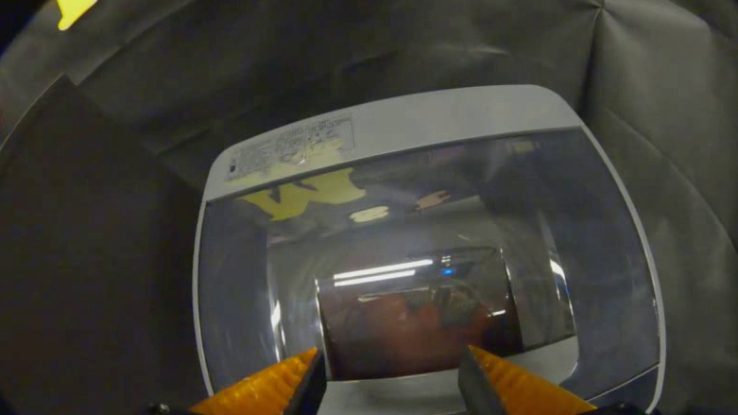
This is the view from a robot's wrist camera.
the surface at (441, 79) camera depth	628 millimetres.
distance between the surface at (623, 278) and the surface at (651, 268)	23 millimetres.
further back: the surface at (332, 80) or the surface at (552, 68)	The surface at (332, 80).
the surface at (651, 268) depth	126 millimetres.
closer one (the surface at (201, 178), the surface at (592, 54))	The surface at (592, 54).
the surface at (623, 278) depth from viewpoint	139 millimetres.
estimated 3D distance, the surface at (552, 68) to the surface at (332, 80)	460 millimetres.
